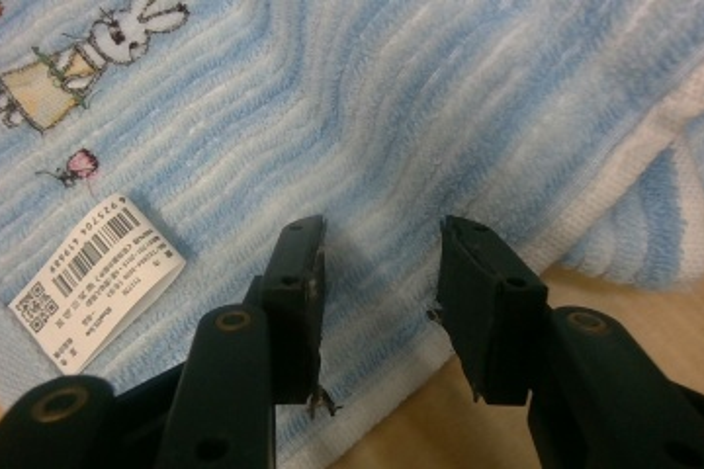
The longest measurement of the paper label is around 1.6 in.
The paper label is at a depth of 4.4 in.
